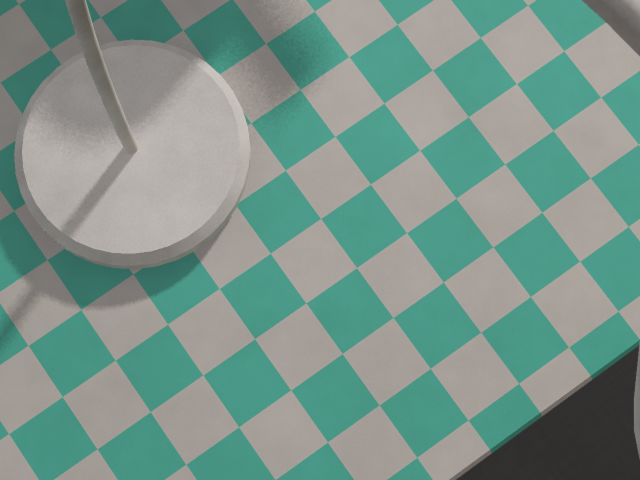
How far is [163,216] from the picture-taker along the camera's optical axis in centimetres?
65.7

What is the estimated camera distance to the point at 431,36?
2.288 ft

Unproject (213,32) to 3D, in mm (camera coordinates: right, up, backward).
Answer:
(-56, 110, -698)

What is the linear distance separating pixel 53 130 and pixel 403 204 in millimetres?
181

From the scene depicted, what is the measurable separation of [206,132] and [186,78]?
3.1 cm

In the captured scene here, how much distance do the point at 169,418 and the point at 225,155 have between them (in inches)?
5.27

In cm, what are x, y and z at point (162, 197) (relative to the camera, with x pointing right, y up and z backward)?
(-7.9, 2.1, -65.9)

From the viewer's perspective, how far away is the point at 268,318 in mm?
664

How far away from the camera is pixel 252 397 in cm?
65.5

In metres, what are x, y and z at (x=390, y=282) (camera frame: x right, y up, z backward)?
(0.036, -0.021, -0.668)

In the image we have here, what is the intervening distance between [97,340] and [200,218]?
0.263 feet

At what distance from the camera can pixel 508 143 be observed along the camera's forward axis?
2.245 ft

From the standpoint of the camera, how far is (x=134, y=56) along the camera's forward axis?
0.676m

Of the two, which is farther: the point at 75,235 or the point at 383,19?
the point at 383,19

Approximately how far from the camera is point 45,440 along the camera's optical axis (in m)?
0.650

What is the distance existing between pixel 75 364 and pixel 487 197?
22.5cm

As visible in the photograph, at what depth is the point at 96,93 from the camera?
2.202ft

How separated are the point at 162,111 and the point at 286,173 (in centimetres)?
7.1

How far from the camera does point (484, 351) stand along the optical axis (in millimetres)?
660
